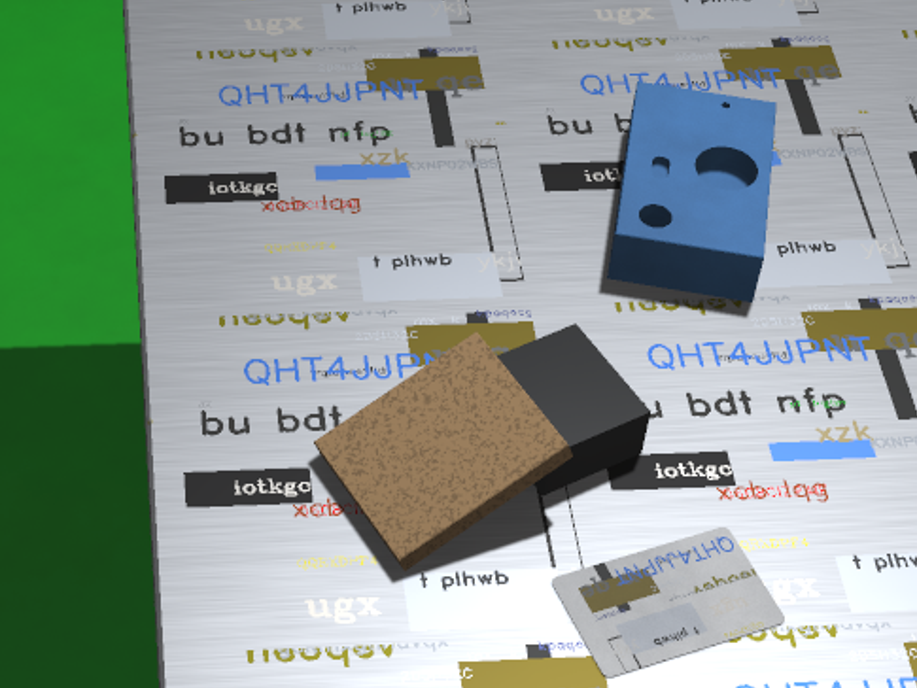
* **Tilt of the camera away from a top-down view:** 42 deg
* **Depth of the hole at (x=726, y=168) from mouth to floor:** 1.4 cm
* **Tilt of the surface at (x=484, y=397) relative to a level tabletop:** 21 deg
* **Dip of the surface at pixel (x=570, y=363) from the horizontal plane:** 0 deg
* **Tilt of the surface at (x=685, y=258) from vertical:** 0 deg
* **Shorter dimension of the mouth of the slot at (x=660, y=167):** 0.9 cm
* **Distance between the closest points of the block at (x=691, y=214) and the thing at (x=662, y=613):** 13.9 cm
